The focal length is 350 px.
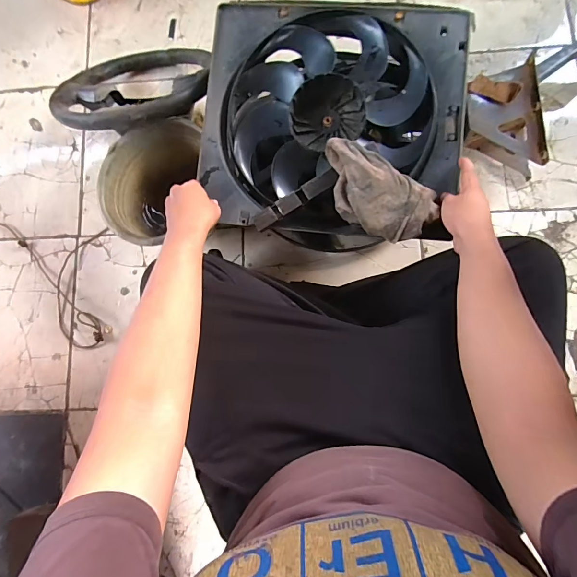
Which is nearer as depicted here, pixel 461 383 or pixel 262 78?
pixel 461 383

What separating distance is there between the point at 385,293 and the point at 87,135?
0.794 metres

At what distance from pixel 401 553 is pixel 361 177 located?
0.477 meters

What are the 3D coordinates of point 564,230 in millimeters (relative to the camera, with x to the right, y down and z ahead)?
(605, -127, 755)

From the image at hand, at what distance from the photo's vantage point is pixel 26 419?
30.69 inches

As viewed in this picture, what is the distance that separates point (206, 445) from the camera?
499 millimetres

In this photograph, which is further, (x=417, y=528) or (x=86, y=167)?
(x=86, y=167)

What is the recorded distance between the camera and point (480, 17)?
81.1 centimetres

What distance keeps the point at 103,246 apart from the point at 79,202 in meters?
0.130

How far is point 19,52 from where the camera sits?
0.869 metres

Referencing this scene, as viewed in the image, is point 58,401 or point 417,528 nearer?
point 417,528

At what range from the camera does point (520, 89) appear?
2.284 feet

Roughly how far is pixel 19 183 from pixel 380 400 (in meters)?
0.951

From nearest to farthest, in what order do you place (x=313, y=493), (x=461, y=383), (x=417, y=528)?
(x=417, y=528) < (x=313, y=493) < (x=461, y=383)

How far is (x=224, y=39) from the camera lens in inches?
25.03

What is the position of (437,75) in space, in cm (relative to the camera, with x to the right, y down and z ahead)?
(25.9, -37.0, 60.4)

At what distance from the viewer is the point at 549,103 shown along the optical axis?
799 mm

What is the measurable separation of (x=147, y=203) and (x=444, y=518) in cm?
76.2

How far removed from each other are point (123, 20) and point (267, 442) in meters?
1.028

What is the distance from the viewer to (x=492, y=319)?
435 millimetres

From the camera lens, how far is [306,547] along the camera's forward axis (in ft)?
0.950

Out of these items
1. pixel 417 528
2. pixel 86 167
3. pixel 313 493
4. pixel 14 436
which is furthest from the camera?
pixel 86 167

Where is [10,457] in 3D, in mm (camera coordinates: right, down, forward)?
(-595, 363, 762)
